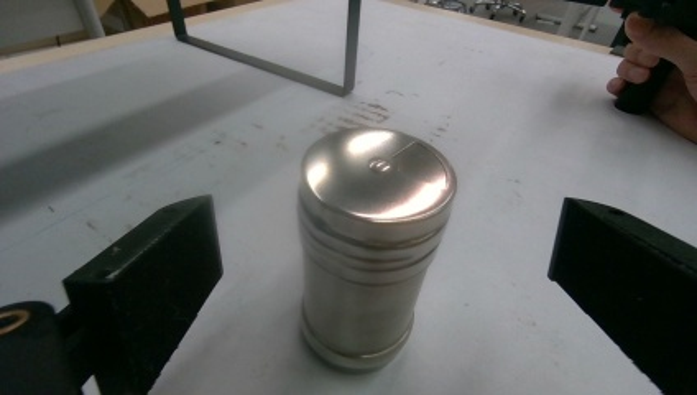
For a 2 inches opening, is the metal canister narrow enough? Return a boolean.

true

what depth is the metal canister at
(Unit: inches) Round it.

3 inches

